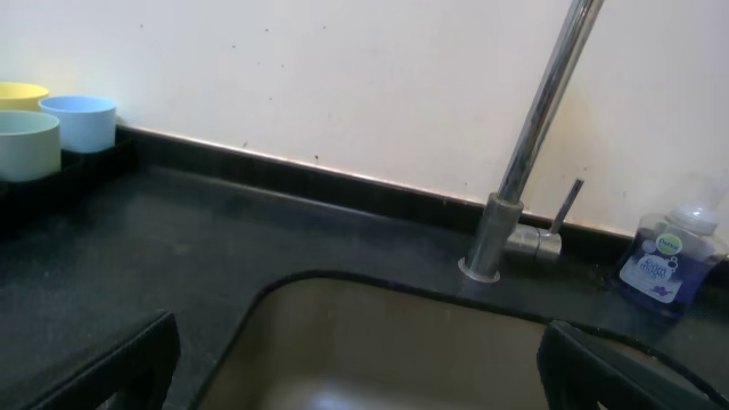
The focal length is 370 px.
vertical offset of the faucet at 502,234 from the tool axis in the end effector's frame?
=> down 14.0 cm
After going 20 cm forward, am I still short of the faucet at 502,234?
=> yes
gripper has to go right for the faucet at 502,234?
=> yes
